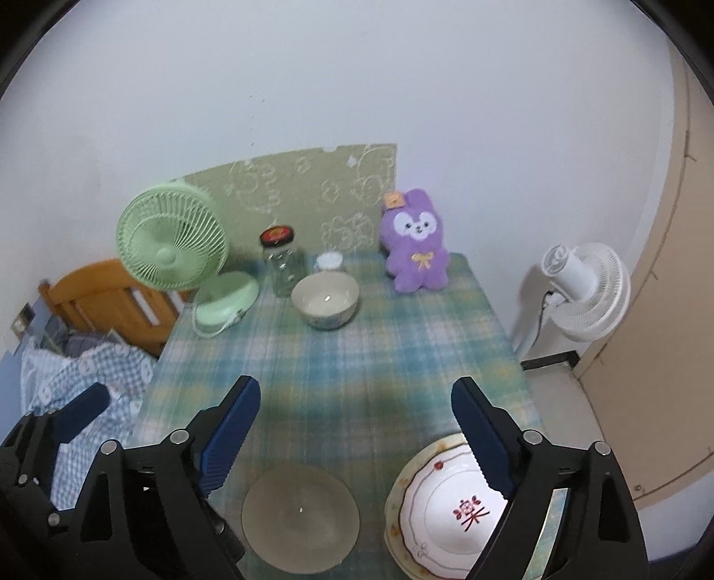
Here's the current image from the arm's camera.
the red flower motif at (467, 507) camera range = 0.24m
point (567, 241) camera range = 0.66m
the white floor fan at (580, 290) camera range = 0.53m
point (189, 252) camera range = 0.38m
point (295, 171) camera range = 0.53m
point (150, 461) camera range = 0.06m
